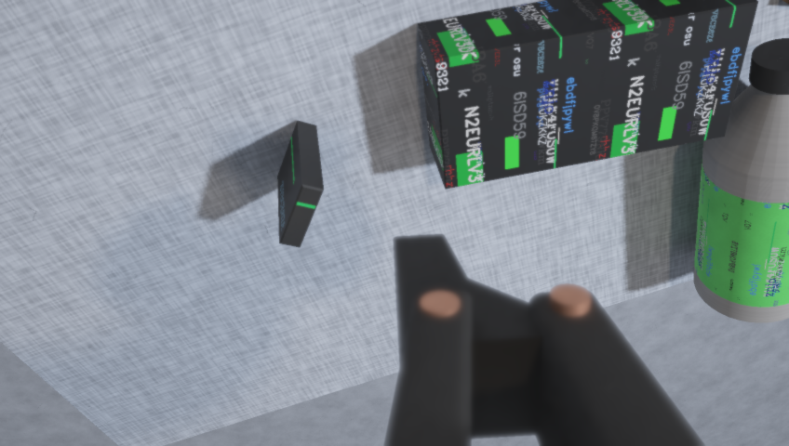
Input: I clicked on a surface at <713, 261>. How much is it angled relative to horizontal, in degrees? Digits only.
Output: 75
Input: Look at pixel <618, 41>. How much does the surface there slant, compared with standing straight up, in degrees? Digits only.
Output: 90
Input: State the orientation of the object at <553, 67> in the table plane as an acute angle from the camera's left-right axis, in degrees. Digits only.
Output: 7
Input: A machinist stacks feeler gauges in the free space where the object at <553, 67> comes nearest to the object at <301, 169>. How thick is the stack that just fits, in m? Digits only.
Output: 0.06
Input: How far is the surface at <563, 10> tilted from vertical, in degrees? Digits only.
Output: 0
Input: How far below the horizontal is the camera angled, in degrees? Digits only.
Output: 50
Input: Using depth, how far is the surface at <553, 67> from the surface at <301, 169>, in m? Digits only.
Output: 0.12
